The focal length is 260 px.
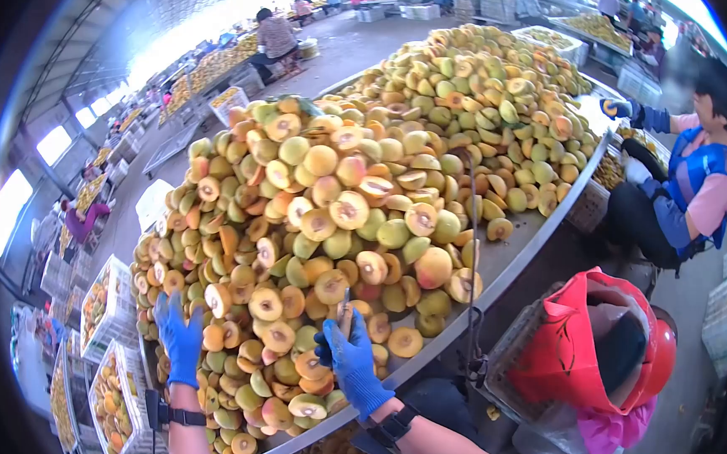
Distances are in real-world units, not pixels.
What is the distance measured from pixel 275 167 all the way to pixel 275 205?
0.089 meters

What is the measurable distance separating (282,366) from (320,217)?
0.299 m

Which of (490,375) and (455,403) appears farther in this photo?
(490,375)

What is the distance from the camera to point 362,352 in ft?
1.108

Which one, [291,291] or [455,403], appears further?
[291,291]

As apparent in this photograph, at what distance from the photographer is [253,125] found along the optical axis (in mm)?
531

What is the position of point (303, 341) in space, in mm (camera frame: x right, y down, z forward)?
(-119, 215, 449)

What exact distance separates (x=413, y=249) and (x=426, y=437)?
31.8 centimetres

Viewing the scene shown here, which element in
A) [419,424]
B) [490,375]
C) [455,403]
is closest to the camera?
[419,424]

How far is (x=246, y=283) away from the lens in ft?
1.632

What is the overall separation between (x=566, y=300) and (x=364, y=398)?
391mm

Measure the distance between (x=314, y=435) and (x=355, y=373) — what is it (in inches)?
7.87

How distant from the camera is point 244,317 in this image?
1.698 feet

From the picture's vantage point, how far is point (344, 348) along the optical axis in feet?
1.083

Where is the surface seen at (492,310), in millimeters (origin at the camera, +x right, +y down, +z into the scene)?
(446, 291, 781)

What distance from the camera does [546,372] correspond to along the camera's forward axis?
339 millimetres

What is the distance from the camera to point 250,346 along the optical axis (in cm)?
45.0

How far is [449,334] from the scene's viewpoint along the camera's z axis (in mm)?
404

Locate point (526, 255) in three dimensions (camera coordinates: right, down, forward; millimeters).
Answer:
(325, 55, 442)

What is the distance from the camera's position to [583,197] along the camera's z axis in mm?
761

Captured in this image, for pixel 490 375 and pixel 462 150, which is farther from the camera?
pixel 462 150

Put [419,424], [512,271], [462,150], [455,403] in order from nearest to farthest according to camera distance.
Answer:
[419,424], [455,403], [512,271], [462,150]

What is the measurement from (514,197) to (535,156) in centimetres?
16.6
